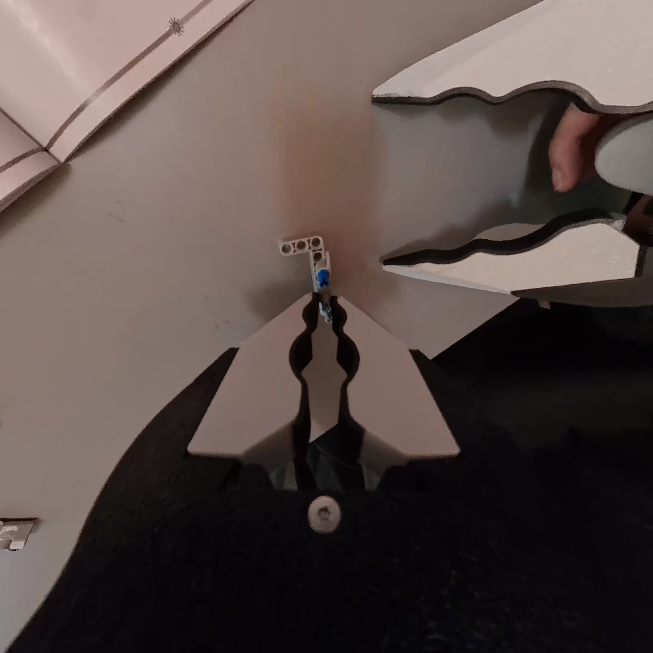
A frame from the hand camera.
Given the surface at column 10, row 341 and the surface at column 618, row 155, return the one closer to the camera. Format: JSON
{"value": "surface at column 618, row 155"}
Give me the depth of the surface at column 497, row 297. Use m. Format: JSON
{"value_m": 0.224}
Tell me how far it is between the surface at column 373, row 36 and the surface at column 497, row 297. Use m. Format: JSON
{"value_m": 0.190}
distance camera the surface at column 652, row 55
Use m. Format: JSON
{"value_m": 0.078}
